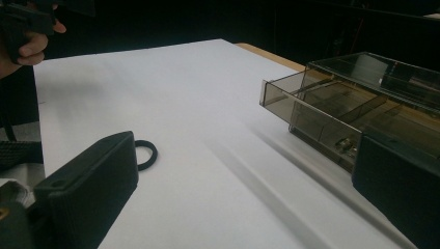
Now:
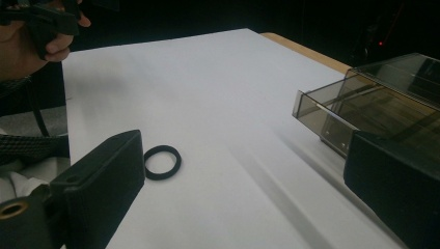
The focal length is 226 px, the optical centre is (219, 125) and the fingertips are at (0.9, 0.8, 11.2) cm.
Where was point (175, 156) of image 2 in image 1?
[151, 150]
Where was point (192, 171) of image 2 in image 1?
[168, 163]
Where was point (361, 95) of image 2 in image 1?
[323, 87]
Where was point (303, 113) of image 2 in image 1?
[269, 102]
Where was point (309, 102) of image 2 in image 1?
[274, 90]
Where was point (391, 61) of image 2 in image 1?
[344, 57]
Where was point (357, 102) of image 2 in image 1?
[319, 94]
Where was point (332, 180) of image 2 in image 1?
[303, 166]
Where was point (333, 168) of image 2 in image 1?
[303, 156]
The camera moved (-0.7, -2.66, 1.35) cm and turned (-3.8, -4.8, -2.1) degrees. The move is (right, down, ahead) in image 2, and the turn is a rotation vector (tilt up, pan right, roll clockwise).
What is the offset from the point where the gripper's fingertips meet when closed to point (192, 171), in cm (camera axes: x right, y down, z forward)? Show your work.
In image 1: (168, 163)
Lens distortion: small
With the camera's turn undone = (168, 163) rotated by (3.8, 4.8, 2.1) degrees = (187, 146)
Shift in y = 146 - 171 = -25 px
Pixels from centre = 146 - 125 = 21 px
Depth = (focal length · move down - pixels from centre · move ahead) / shift = (226 · (-2.66) - 21 · 1.35) / (-25) = (-601.16 - 28.35) / (-25) = -629.51 / (-25) = 25.2 cm
Right of the camera = (x - centre x) · depth / focal length = (192 - 219) · 25.2 / 226 = -3.0 cm
Down from the camera = (y - centre y) · depth / focal length = (171 - 125) · 25.2 / 226 = 5.1 cm
Offset = (right, down, depth) - fingertips = (-3.0, 5.1, 25.2) - (0.9, 0.8, 11.2) = (-3.9, 4.3, 14.0) cm
If I closed now, would that point be between the fingertips? no
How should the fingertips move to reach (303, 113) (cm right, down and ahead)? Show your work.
In image 1: (269, 102)
Lens distortion: small
With the camera's turn undone = (269, 102) rotated by (3.8, 4.8, 2.1) degrees = (291, 88)
Shift in y = 88 - 113 = -25 px
Pixels from centre = 88 - 125 = -37 px
Depth = (focal length · move down - pixels from centre · move ahead) / shift = (226 · (-2.66) - (-37) · 1.35) / (-25) = (-601.16 - (-49.95)) / (-25) = -551.21 / (-25) = 22.0 cm
Right of the camera = (x - centre x) · depth / focal length = (303 - 219) · 22.0 / 226 = 8.2 cm
Down from the camera = (y - centre y) · depth / focal length = (113 - 125) · 22.0 / 226 = -1.2 cm
Offset = (right, down, depth) - fingertips = (8.2, -1.2, 22.0) - (0.9, 0.8, 11.2) = (7.3, -2.0, 10.8) cm
If I closed now, would that point be between the fingertips? no
